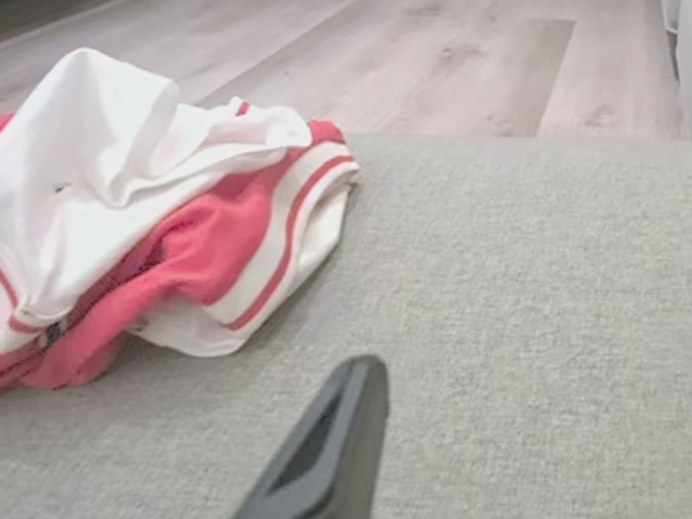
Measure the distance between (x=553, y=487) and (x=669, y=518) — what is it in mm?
31

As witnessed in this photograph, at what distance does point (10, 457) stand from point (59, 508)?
1.19 inches

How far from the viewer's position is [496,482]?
204 mm

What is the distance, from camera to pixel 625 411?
0.215 metres

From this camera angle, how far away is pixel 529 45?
2.051 m

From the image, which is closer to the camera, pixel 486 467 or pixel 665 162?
pixel 486 467

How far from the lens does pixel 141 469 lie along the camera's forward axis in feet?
0.769

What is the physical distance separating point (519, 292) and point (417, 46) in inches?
75.38

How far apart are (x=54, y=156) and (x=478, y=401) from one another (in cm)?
15.1

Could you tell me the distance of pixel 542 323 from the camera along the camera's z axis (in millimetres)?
259

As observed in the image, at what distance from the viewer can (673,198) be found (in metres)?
0.332

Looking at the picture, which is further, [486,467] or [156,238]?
[156,238]

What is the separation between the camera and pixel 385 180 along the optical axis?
39.6 centimetres

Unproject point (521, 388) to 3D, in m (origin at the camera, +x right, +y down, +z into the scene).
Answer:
(0.052, 0.038, 0.232)

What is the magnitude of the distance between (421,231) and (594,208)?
0.247ft

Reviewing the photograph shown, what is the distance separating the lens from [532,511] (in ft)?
0.633

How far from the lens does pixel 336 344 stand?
26.9cm

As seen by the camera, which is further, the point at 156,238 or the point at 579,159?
the point at 579,159

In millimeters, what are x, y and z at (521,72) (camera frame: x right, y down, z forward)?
(404, -434, 1845)

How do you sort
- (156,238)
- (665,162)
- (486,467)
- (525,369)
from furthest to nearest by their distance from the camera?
(665,162), (156,238), (525,369), (486,467)

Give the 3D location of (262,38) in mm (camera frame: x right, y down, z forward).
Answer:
(-203, -577, 2248)

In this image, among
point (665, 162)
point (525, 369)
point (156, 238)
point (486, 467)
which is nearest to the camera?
point (486, 467)

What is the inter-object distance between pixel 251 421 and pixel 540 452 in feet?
0.280
